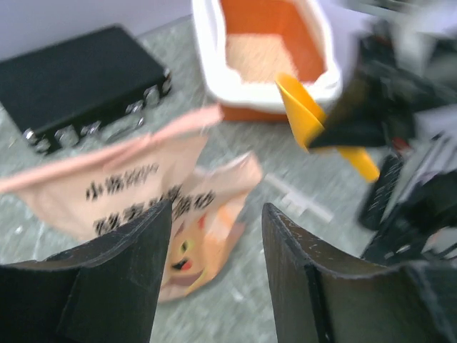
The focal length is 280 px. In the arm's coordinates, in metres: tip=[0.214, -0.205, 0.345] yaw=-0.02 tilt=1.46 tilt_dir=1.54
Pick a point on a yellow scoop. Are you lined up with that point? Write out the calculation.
Yellow scoop: pixel (305, 114)
Spot straight below the gripper: (191, 302)
Error right in the image ≈ 0.094 m
Error up in the image ≈ 0.144 m
Image right, in the arm's axes = (cos(yaw), sin(yaw)) = (cos(-0.02), sin(-0.02)) = (1.000, -0.020)
Image up, in the arm's axes = (-sin(yaw), cos(yaw)) = (0.020, 1.000)
Move = error right · image right + error up · image up = 0.094 · (1.000, -0.020) + 0.144 · (0.020, 1.000) = (0.097, 0.142) m
Target = tip + move = (0.214, -0.205) + (0.097, 0.142) = (0.311, -0.063) m
Distance to move = √(0.097² + 0.142²) = 0.172 m
Lined up (within 0.02 m)? 0.172 ≥ 0.02, so no
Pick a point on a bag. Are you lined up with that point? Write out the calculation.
Bag: pixel (88, 194)
Spot straight below the gripper: (191, 302)
Error right in the image ≈ -0.101 m
Error up in the image ≈ 0.046 m
Image right, in the arm's axes = (cos(yaw), sin(yaw)) = (cos(-0.02), sin(-0.02)) = (1.000, -0.020)
Image up, in the arm's axes = (-sin(yaw), cos(yaw)) = (0.020, 1.000)
Move = error right · image right + error up · image up = -0.101 · (1.000, -0.020) + 0.046 · (0.020, 1.000) = (-0.100, 0.048) m
Target = tip + move = (0.214, -0.205) + (-0.100, 0.048) = (0.114, -0.157) m
Distance to move = √((-0.100)² + 0.048²) = 0.111 m
Lined up (within 0.02 m)? 0.111 ≥ 0.02, so no
